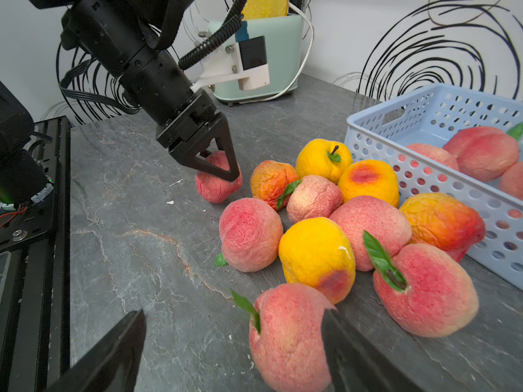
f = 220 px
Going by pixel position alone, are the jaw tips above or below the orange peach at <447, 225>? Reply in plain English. The jaw tips appear below the orange peach at <447, 225> in the picture.
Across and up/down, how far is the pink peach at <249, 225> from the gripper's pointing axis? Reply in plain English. It's 1.4 cm to the right and 2.7 cm down.
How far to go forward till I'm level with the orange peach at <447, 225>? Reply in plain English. Roughly 10.9 cm ahead of the tips.
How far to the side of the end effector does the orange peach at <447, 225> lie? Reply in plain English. That's 19.8 cm to the right.
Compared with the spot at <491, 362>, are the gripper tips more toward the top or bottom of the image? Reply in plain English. The gripper tips are closer to the top edge than the spot at <491, 362>.
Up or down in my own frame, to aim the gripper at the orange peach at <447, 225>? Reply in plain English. It's down.
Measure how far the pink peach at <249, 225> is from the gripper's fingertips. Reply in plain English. I estimate 11.2 cm.
